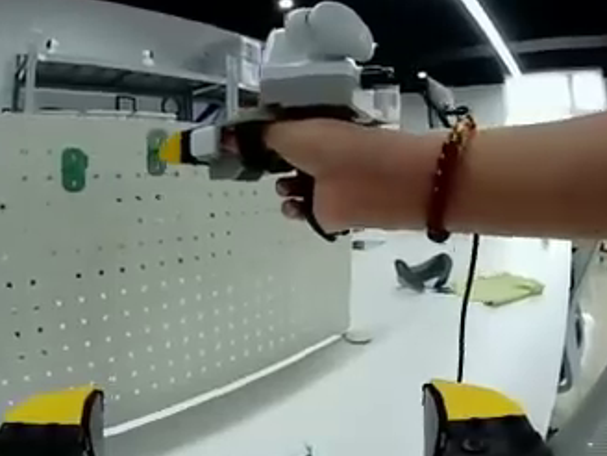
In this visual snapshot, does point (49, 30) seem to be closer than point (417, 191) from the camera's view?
No

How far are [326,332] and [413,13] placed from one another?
14.587 ft

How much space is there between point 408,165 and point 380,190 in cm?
2.0

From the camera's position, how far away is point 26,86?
1.613 meters

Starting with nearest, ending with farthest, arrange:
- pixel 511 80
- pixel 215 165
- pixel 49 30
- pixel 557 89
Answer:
pixel 215 165, pixel 49 30, pixel 557 89, pixel 511 80

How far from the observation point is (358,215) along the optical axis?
0.705 ft

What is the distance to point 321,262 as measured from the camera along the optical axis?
2.204 feet

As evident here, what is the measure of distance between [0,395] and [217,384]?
0.974 feet

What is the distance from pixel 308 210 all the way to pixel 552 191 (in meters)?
0.168

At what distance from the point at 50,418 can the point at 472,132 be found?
20.6 cm

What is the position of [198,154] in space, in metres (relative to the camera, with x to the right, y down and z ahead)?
(-0.076, -0.054, 0.277)

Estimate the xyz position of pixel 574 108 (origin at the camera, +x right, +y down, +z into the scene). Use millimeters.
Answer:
(4004, -1627, 4496)

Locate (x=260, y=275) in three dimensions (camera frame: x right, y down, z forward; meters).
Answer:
(-0.062, 0.068, 0.562)

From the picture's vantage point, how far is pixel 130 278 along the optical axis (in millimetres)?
404

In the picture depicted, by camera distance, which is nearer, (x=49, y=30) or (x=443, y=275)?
(x=443, y=275)

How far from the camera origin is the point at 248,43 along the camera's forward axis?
3.003 m

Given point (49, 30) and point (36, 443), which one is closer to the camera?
point (36, 443)

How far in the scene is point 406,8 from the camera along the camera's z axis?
386.4cm

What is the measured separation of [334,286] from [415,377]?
0.227 m

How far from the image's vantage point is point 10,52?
6.403 feet

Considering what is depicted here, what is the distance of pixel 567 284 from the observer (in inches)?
37.94

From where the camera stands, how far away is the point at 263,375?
22.87 inches

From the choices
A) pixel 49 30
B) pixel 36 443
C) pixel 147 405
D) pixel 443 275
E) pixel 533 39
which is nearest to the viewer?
pixel 36 443
